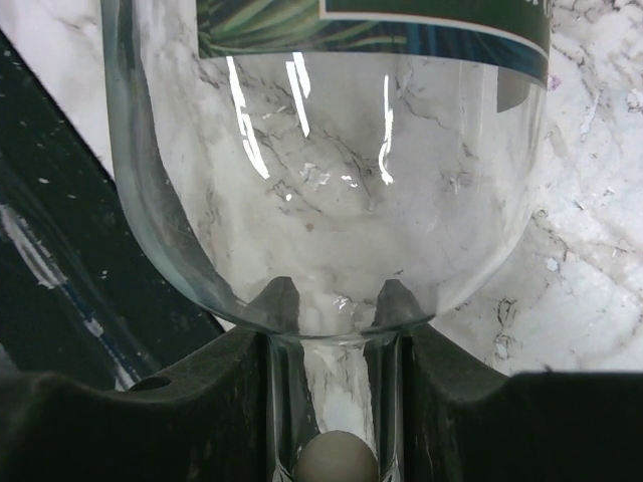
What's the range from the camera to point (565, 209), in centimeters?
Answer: Its depth is about 17.7 cm.
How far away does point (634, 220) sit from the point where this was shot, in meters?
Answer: Approximately 0.170 m.
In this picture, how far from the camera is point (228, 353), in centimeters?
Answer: Its depth is about 9.1 cm.
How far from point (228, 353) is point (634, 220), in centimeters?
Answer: The distance is about 17.2 cm.
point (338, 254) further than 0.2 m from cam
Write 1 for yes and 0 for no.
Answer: 0
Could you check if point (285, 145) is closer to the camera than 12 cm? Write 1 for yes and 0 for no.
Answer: 1
